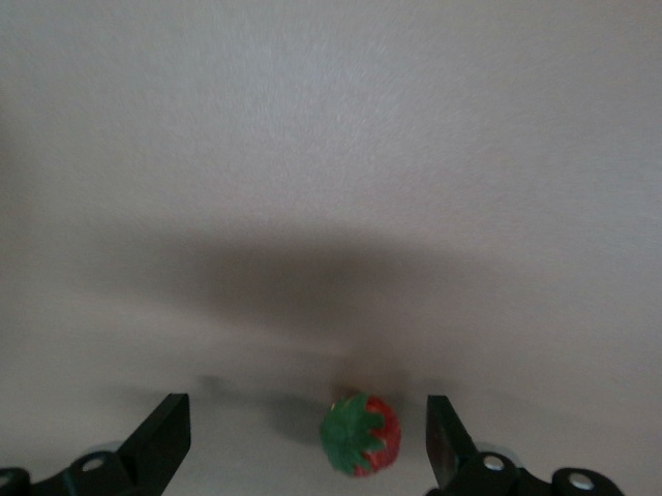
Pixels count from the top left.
What's the distance to the strawberry located at x=359, y=429 from the camera position? (in cm) No need to be exact.

approx. 15 cm

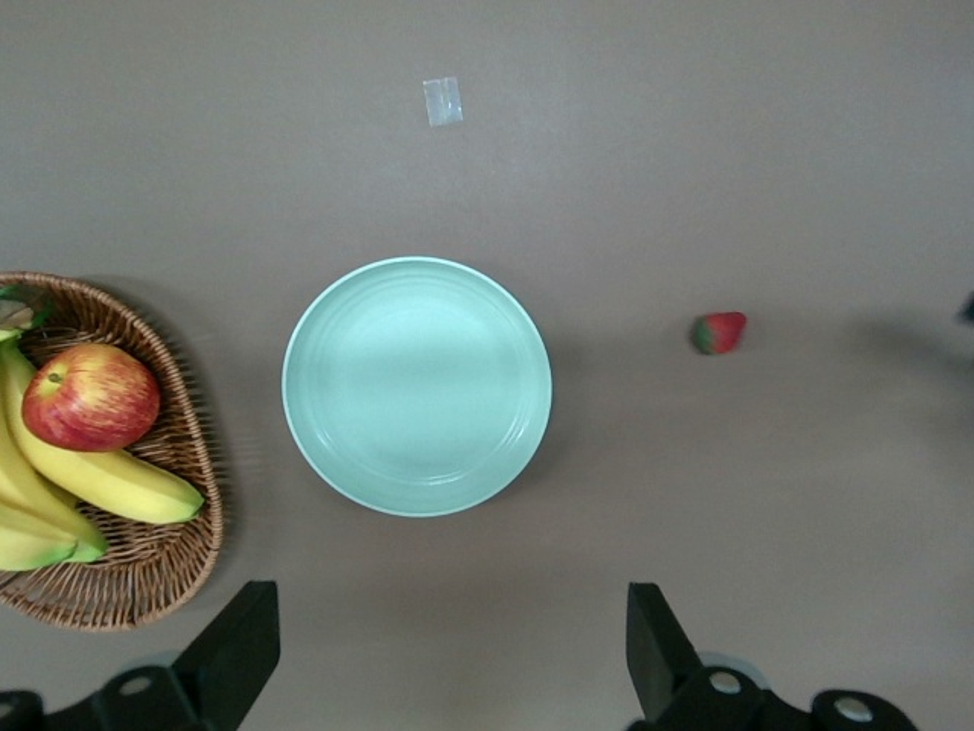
What's the distance to the apple located at x=93, y=396 from the camera position? (in cm) No need to be exact.

approx. 38 cm

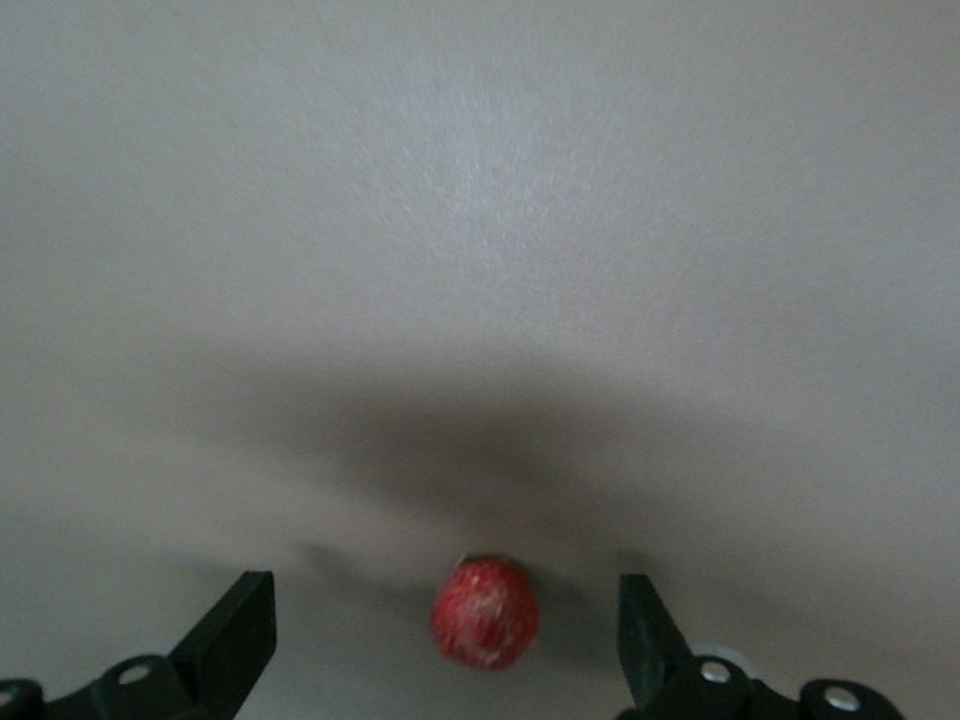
What's the distance to the red strawberry located at x=485, y=615 from the camera position? (in cm) No need to be exact.

approx. 16 cm

